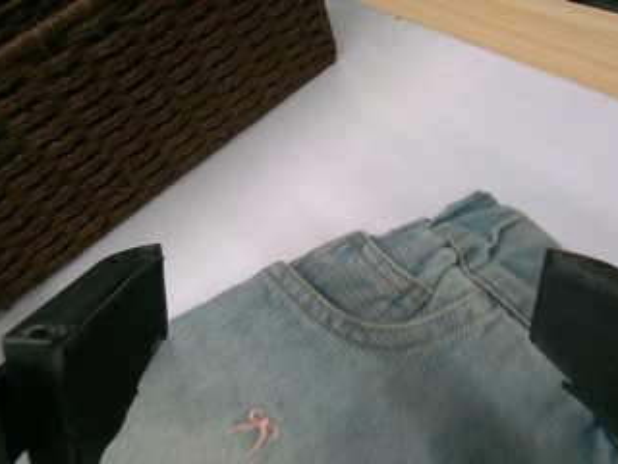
From where this photo was taken, how far away is the point at (x=427, y=277)? Roughly is fine. Write numbers in words. Seventeen centimetres
From where this photo was taken, how far away is the point at (x=599, y=203)? Roughly is fine. Write numbers in words. Twenty centimetres
From where this photo was taken, how far away is the point at (x=503, y=337)? Roughly is fine. Write numbers in words. Fifteen centimetres
